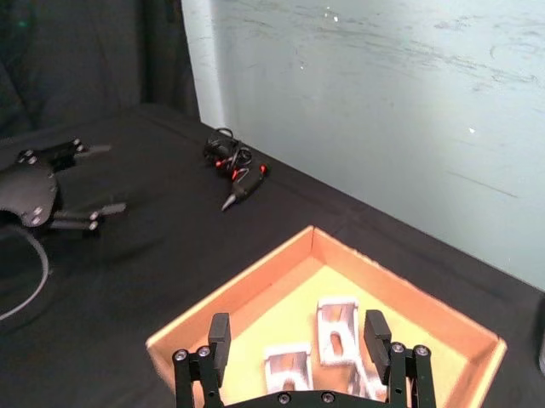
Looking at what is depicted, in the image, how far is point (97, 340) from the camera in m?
0.300

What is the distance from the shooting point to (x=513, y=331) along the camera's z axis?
31.4 centimetres

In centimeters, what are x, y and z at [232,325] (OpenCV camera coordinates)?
(-3.6, 11.4, 31.3)

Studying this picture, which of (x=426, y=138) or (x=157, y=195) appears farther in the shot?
(x=426, y=138)

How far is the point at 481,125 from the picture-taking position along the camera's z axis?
0.567 m

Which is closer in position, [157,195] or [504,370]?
[504,370]

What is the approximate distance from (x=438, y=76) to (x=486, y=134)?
13.0 centimetres

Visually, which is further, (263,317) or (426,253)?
(426,253)

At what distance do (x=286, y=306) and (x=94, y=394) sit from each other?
176mm

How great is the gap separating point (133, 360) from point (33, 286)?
0.490 feet

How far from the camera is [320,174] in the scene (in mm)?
904

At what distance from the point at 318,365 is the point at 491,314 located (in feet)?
0.612

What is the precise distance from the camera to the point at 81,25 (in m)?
0.691

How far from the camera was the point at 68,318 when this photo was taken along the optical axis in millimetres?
317

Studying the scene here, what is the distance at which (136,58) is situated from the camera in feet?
2.528

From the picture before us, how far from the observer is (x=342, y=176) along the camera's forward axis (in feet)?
2.789

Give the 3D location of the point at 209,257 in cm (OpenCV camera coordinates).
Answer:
(-7.1, 6.0, 38.6)
